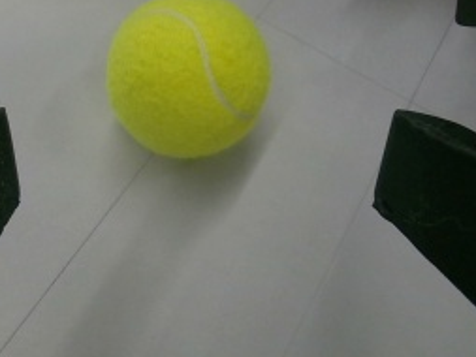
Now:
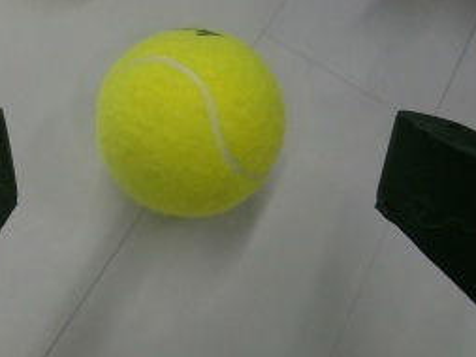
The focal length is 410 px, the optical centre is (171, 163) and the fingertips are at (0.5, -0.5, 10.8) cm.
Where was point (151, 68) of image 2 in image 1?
[153, 17]
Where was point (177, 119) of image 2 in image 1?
[174, 55]
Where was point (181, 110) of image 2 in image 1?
[177, 48]
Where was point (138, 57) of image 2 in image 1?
[142, 11]
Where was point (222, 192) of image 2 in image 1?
[213, 124]
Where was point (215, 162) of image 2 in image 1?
[206, 93]
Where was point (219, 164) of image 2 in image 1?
[209, 95]
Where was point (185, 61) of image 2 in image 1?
[181, 10]
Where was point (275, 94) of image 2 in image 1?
[260, 44]
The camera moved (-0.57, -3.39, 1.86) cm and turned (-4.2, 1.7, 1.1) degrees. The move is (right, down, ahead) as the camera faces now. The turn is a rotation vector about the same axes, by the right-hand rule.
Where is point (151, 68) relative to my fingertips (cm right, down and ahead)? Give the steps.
Same point in image 1: (153, 17)
Lens distortion: small
Corrected for the turn = (153, 17) rotated by (4.2, -1.7, -1.1) degrees = (137, -18)
Parallax in y = -18 - 68 = -86 px
Pixels from centre = -18 - 163 = -181 px
Depth = (focal length * move down - pixels from centre * move ahead) / parallax = (410 * (-3.39) - (-181) * 1.86) / (-86) = (-1389.9 - (-336.66)) / (-86) = -1053.24 / (-86) = 12.2 cm
Right of the camera = (x - centre x) * depth / focal length = (151 - 171) * 12.2 / 410 = -0.6 cm
Down from the camera = (y - centre y) * depth / focal length = (68 - 163) * 12.2 / 410 = -2.8 cm
Offset = (right, down, depth) - fingertips = (-0.6, -2.8, 12.2) - (0.5, -0.5, 10.8) = (-1.1, -2.3, 1.4) cm
Between the fingers? no
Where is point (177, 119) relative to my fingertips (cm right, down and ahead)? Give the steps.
Same point in image 1: (174, 55)
Lens distortion: small
Corrected for the turn = (174, 55) rotated by (4.2, -1.7, -1.1) degrees = (159, 22)
Parallax in y = 22 - 119 = -97 px
Pixels from centre = 22 - 163 = -141 px
Depth = (focal length * move down - pixels from centre * move ahead) / parallax = (410 * (-3.39) - (-141) * 1.86) / (-97) = (-1389.9 - (-262.26)) / (-97) = -1127.64 / (-97) = 11.6 cm
Right of the camera = (x - centre x) * depth / focal length = (177 - 171) * 11.6 / 410 = 0.2 cm
Down from the camera = (y - centre y) * depth / focal length = (119 - 163) * 11.6 / 410 = -1.2 cm
Offset = (right, down, depth) - fingertips = (0.2, -1.2, 11.6) - (0.5, -0.5, 10.8) = (-0.3, -0.7, 0.8) cm
Between the fingers? maybe
